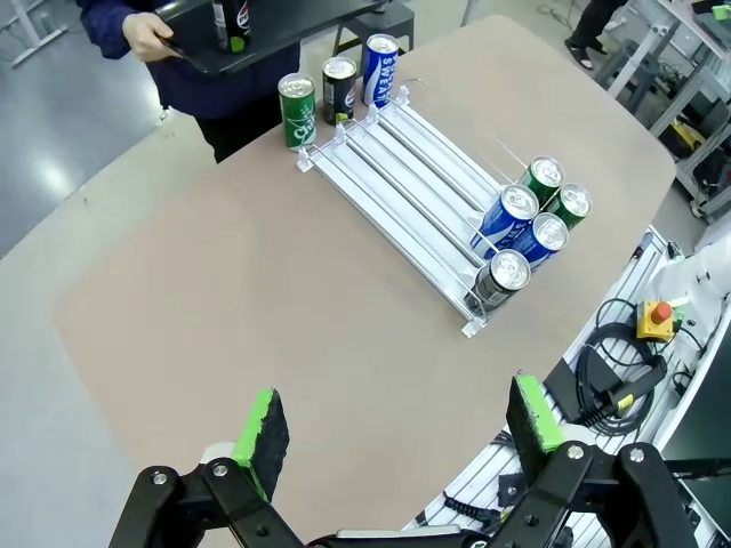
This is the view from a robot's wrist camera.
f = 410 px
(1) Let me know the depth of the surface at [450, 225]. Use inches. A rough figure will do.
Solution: 25 inches, roughly.
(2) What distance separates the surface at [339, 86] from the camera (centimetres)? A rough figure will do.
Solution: The camera is 59 centimetres from the surface at [339, 86].
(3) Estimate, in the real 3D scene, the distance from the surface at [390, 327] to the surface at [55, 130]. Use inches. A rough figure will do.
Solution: About 87 inches, straight-line.
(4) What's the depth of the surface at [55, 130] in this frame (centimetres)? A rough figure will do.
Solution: 168 centimetres, roughly.
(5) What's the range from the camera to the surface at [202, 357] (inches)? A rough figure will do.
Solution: I'd say 21 inches.
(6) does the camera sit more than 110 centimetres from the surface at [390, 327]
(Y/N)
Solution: N
